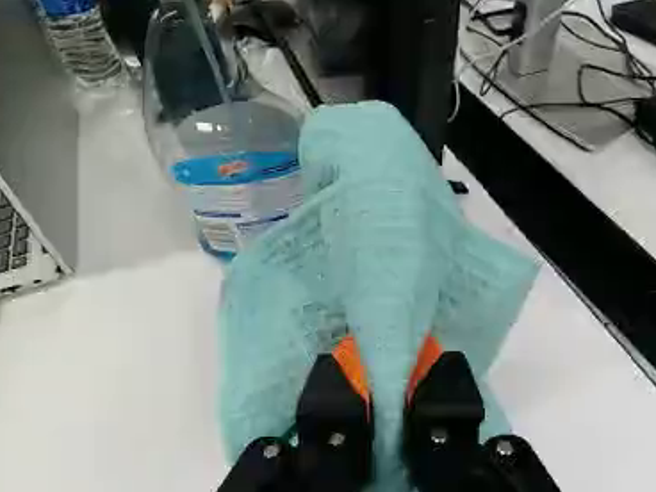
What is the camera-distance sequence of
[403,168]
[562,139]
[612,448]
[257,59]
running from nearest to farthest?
[403,168], [612,448], [562,139], [257,59]

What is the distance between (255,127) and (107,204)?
0.784ft

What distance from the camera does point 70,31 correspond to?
0.543 meters

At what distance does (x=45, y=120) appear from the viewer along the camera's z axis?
44.9 centimetres

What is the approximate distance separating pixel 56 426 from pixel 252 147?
238 mm

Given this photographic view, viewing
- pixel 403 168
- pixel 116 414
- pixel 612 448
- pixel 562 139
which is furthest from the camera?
pixel 562 139

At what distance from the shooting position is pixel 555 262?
367 millimetres

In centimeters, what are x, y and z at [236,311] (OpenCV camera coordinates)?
(-4.1, 3.0, 20.3)

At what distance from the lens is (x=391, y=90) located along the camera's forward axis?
0.796ft

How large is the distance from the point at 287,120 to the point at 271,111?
0.043 ft

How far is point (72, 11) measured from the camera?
52.8 cm

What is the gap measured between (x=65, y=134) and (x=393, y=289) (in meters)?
0.474

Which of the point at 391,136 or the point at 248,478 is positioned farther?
the point at 391,136

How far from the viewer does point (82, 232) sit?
0.445 meters

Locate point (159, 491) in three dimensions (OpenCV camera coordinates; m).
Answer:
(-0.106, 0.157, 0.281)

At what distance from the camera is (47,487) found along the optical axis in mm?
292

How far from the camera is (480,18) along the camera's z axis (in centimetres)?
60.1

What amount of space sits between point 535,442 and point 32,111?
1.615 ft

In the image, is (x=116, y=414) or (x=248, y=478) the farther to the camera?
(x=116, y=414)

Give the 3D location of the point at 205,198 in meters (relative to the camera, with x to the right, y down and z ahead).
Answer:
(-0.087, -0.034, 0.332)

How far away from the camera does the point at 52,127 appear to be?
46.4 cm

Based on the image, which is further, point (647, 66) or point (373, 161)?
point (647, 66)

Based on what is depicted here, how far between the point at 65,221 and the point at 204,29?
24.8cm
